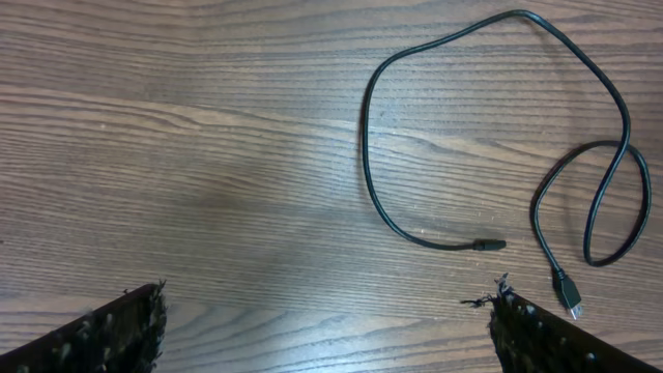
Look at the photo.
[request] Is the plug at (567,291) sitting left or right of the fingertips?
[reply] right
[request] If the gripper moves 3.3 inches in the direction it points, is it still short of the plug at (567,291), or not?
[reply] yes
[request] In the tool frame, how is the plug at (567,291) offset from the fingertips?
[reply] right 8.4 inches, then down 5.8 inches, then forward 6.3 inches
